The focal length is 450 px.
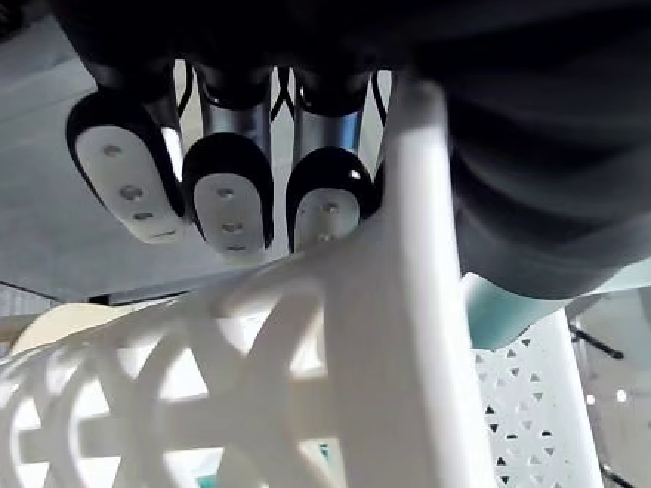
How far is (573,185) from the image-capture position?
66 millimetres

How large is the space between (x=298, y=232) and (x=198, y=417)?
0.149 feet

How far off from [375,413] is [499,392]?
8.78 inches

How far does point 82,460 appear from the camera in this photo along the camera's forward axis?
0.114 metres

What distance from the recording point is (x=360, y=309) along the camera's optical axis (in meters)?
0.065

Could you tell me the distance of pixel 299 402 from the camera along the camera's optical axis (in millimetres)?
71

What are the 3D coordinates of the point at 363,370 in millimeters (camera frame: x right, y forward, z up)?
(5, 62, -18)

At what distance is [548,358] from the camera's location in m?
0.251

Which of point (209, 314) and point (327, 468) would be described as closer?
point (327, 468)

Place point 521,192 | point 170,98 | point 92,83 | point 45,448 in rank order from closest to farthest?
point 521,192, point 170,98, point 45,448, point 92,83

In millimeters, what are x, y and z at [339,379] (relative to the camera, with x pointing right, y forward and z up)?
(2, 66, -20)

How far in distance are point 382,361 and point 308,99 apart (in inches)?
2.21

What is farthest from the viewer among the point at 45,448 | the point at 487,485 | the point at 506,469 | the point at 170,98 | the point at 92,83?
the point at 92,83

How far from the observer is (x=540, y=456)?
239mm

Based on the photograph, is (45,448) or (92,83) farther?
(92,83)

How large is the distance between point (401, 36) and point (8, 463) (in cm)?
16.8

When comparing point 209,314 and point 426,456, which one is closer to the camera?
point 426,456

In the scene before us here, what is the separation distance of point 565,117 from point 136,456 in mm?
104

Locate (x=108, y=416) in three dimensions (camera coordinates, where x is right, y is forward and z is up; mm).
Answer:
(-53, 109, -42)

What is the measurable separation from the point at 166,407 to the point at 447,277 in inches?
2.60

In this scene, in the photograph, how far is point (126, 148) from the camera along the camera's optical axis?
95mm

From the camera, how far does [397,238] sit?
0.205ft

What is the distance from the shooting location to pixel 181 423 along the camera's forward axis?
0.291 feet
